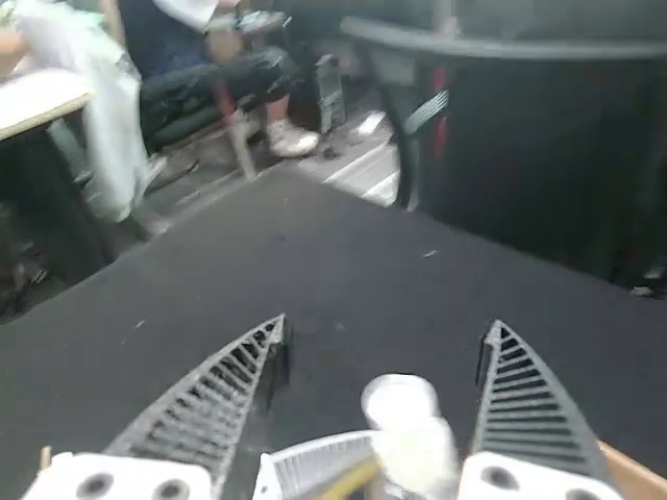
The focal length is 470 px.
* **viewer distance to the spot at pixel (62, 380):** 50 cm.
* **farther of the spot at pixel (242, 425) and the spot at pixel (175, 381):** The spot at pixel (175, 381).
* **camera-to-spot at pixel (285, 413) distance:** 42 cm.
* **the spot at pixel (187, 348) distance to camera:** 49 cm.
